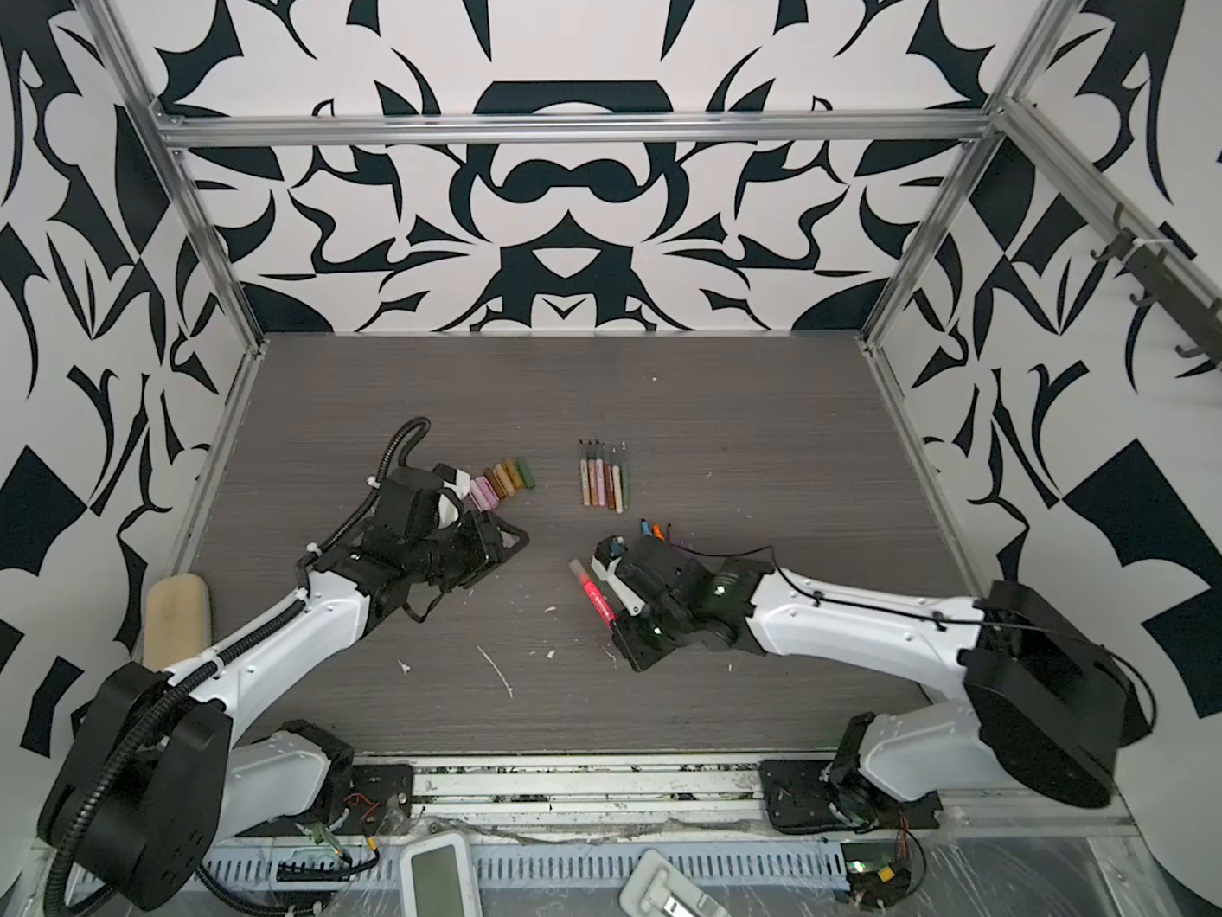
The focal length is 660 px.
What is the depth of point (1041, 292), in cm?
87.0
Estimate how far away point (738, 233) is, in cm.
111.3
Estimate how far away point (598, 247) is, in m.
1.14
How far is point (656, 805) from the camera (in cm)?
75.5
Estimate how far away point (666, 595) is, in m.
0.66
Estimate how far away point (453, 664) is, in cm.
85.4
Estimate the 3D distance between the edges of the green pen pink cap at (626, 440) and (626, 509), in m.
0.12
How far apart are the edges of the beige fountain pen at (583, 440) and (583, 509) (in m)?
0.12
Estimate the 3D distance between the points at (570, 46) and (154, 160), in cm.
62.9
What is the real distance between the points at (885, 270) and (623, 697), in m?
0.86
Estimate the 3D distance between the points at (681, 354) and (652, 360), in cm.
5.7
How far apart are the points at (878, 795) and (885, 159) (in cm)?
87.3
